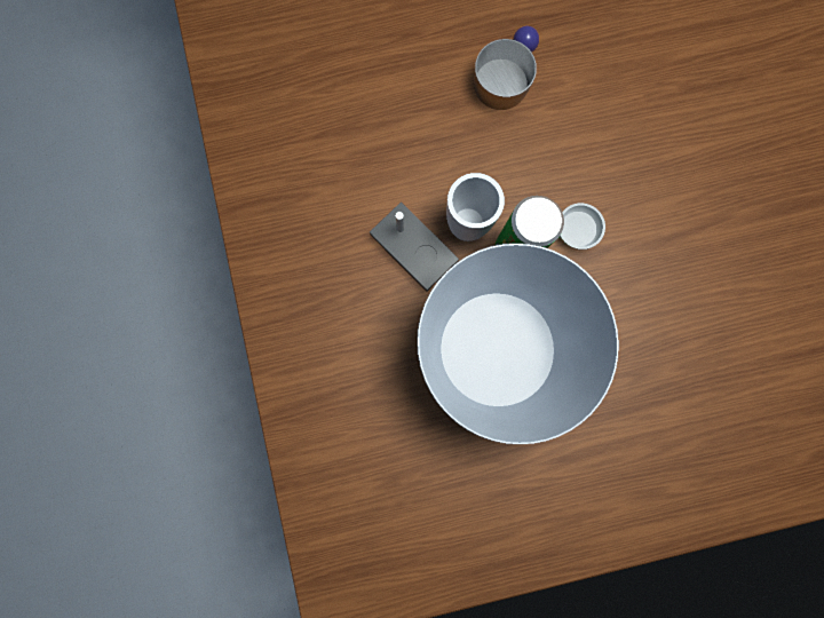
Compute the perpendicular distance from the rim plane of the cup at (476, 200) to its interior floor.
3.6 in
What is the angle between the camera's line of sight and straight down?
7 deg
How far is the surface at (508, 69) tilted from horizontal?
0 deg
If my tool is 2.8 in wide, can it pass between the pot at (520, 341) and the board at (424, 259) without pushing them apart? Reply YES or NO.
NO
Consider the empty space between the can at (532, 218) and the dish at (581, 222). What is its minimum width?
1.0 in
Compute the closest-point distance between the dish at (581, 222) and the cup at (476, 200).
3.2 in
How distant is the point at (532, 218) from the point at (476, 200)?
4.9 in
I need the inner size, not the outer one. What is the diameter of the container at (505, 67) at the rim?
2.8 in
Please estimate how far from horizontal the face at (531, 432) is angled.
79 deg
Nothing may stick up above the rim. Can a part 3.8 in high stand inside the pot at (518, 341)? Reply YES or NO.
YES
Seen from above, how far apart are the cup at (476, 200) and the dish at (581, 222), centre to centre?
5.3 in
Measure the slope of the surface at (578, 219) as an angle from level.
0 deg
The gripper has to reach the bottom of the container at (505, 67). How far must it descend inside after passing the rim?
1.5 in
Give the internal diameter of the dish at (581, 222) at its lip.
2.0 in
